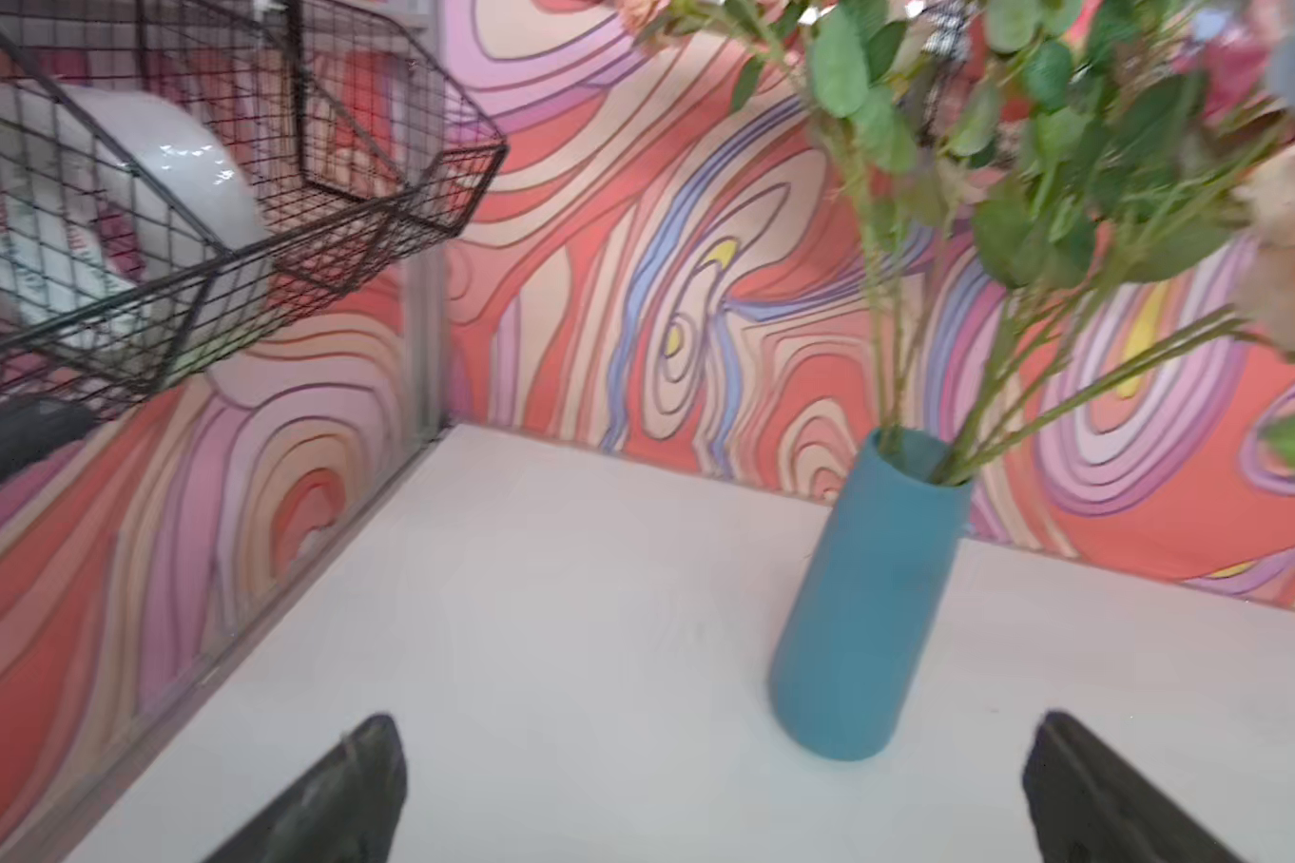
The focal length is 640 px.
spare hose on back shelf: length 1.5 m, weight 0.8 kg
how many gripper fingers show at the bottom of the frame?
Two gripper fingers are visible.
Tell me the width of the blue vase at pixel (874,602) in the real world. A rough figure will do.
0.08 metres
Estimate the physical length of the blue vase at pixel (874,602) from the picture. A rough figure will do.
0.22 metres
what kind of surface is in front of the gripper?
A plain white tabletop
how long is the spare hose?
1.5 m
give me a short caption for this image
Leafy stems against a swirly patterned wall
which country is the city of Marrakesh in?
Marrakesh is in Morocco.
